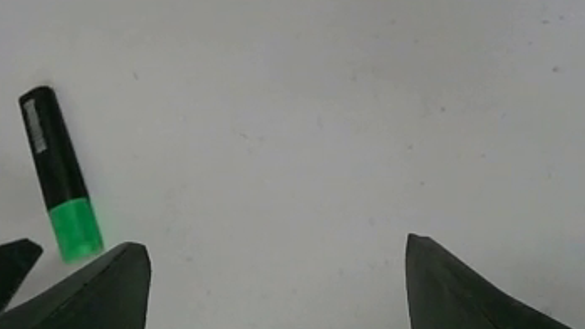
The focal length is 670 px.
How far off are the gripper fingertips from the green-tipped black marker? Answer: 27 cm.
